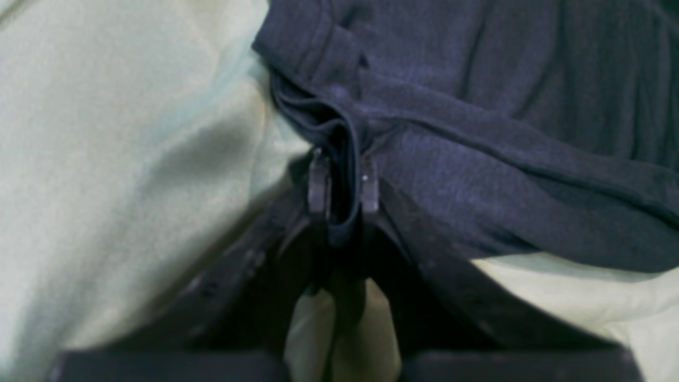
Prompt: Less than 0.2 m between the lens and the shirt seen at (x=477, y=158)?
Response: Yes

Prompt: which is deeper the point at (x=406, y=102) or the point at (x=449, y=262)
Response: The point at (x=406, y=102) is further.

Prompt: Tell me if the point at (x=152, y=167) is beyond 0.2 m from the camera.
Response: No

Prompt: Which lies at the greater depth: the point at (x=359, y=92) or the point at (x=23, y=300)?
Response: The point at (x=359, y=92) is more distant.

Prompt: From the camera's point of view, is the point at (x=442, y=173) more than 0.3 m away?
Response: No

